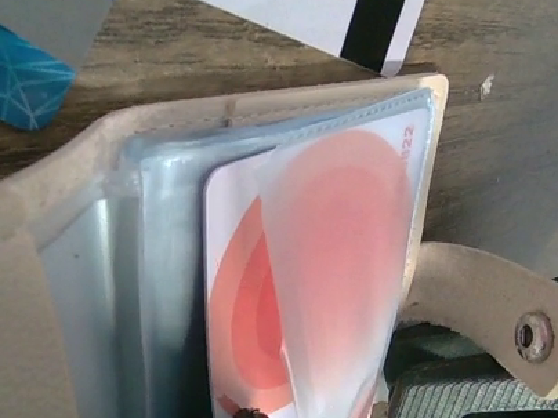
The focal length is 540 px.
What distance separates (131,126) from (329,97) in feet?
0.12

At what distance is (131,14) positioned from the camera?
0.06 meters

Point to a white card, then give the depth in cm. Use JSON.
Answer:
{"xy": [239, 313], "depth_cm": 7.8}

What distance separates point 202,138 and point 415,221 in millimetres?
65

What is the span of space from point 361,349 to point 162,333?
0.05 meters

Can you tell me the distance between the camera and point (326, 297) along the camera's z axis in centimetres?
9.4

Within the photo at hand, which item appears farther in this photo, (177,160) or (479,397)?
(479,397)

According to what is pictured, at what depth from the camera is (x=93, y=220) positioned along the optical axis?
62 mm

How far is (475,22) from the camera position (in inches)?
4.67

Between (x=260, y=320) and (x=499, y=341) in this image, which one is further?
(x=499, y=341)

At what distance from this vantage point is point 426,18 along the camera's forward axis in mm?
105

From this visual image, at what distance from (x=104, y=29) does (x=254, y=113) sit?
25 mm

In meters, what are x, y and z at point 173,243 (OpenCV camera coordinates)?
(-0.013, 0.004, 0.067)

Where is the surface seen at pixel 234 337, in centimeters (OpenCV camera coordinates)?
(-0.7, 1.9, 7.8)

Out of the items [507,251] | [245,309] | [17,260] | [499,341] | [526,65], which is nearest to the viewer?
[17,260]

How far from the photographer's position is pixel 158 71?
6.8cm

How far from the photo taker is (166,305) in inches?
2.72

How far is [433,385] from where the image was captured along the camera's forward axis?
0.394 feet
